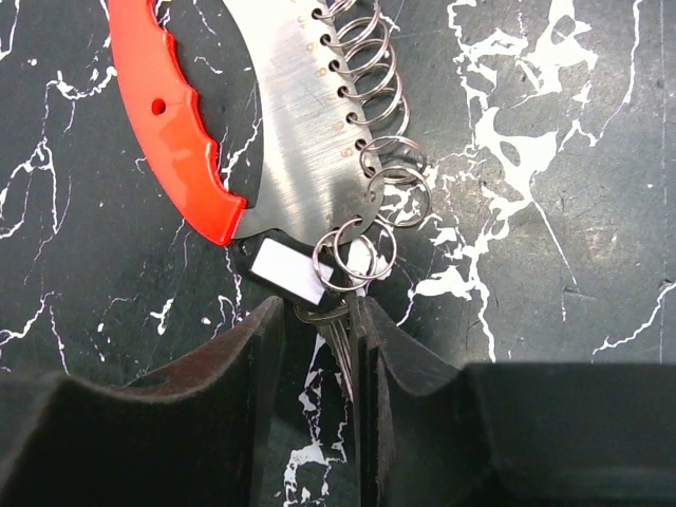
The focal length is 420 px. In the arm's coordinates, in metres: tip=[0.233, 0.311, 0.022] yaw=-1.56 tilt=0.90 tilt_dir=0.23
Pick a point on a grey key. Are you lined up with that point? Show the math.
Grey key: at (332, 324)
Where the gripper would land, going straight down: (319, 302)
Gap right in the image ≈ 0.005 m
Gap up in the image ≈ -0.008 m
Image right, in the arm's axes = (cos(yaw), sin(yaw)) = (cos(-1.56), sin(-1.56)) = (0.011, -1.000)
Image up, in the arm's axes = (-sin(yaw), cos(yaw)) = (1.000, 0.011)
Move = gap right × image right + gap up × image up = 0.005 × (0.011, -1.000) + (-0.008) × (1.000, 0.011) = (-0.008, -0.005) m
New position = tip + move = (0.233, 0.311) + (-0.008, -0.005) = (0.225, 0.306) m
Length of the move = √((-0.008)² + (-0.005)²) = 0.009 m
Lined up (within 0.02 m)? 0.009 < 0.02, so yes
